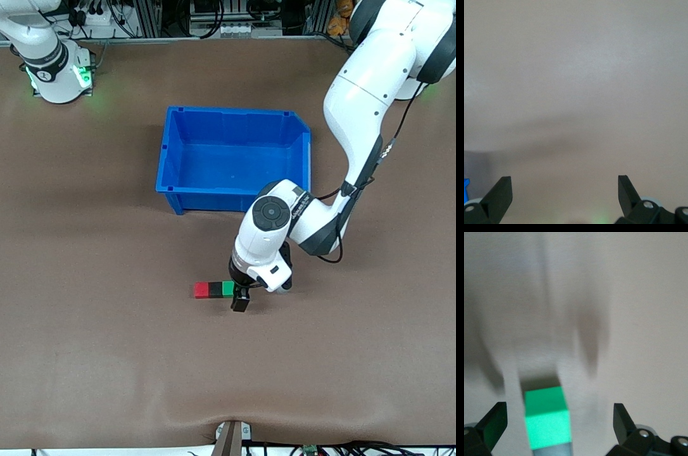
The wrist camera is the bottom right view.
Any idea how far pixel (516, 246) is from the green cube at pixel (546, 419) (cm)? 12.4 centimeters
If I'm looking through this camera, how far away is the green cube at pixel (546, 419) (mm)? Estimated at 131 millimeters.
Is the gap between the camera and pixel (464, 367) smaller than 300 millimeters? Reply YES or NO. YES
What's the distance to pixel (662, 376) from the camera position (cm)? That's 19.4 centimeters.
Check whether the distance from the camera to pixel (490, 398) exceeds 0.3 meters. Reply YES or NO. NO
